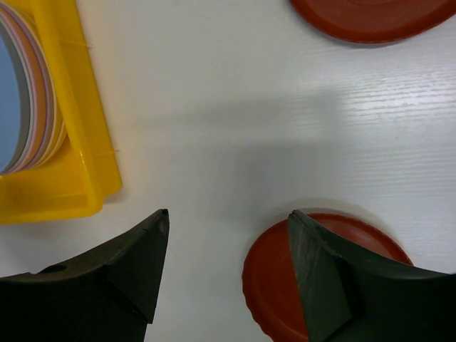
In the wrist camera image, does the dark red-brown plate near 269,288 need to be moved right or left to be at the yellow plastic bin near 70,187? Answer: left
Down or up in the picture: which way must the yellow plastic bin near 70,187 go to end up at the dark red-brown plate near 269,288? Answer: down
